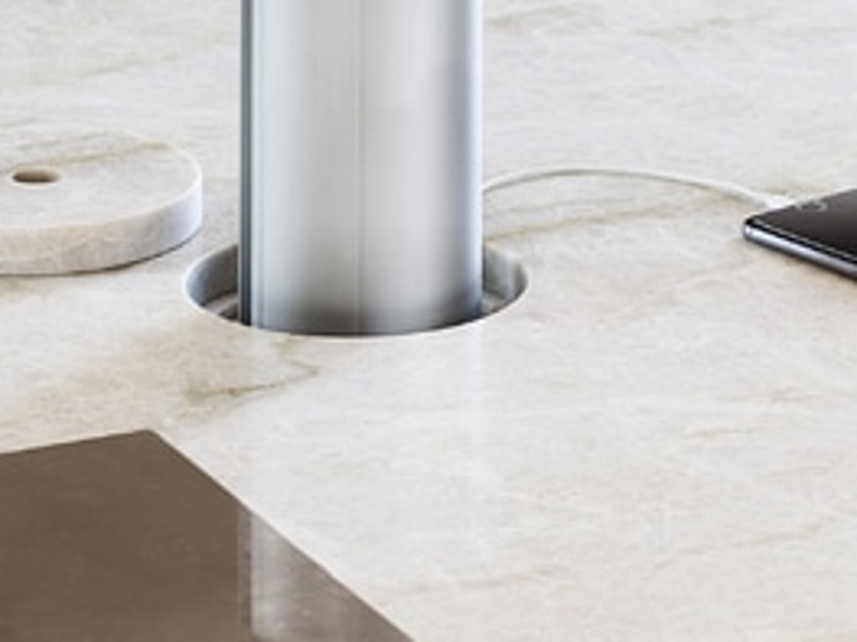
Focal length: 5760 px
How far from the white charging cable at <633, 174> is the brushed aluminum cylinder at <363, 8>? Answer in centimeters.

That's roughly 22.3 centimeters.

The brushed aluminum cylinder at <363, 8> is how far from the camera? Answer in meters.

About 2.215 meters from the camera.

